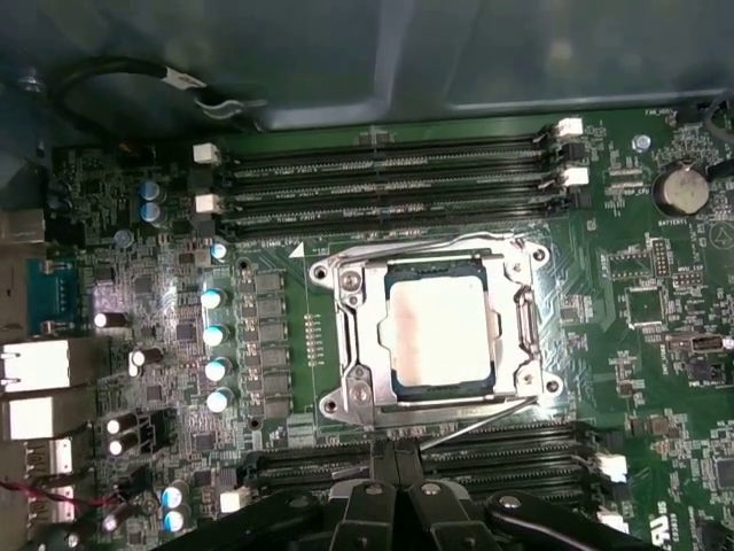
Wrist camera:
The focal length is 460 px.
Q: Say whether the spot at pixel (235, 72) sits closer to the lens than the cpu at (442, 327) does. Write 1 for yes and 0 for no.
A: 1
Q: Can you tell how far the metal-framed socket at (345, 385) is from the camera (cm)?
A: 18.8 cm.
Q: depth from camera for the spot at pixel (717, 287)
Report lengths in cm.
A: 20.0 cm.
Q: Distance of the cpu at (442, 327) relative to the spot at pixel (197, 454) (cm)?
A: 11.5 cm.
